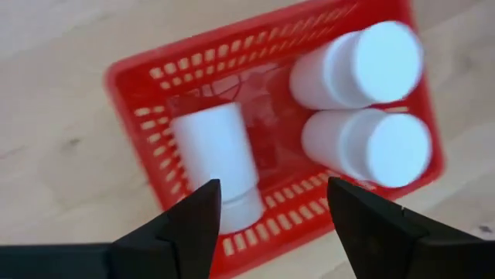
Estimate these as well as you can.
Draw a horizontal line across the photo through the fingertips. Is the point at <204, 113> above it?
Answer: yes
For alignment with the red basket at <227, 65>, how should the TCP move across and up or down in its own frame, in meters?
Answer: left 0.023 meters, up 0.047 meters
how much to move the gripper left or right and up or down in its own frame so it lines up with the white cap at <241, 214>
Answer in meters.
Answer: left 0.014 meters, down 0.026 meters
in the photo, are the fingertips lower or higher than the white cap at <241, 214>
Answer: higher
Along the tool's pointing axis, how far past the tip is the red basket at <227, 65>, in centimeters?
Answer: about 5.9 centimeters
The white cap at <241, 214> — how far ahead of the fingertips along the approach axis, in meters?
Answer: about 0.015 meters
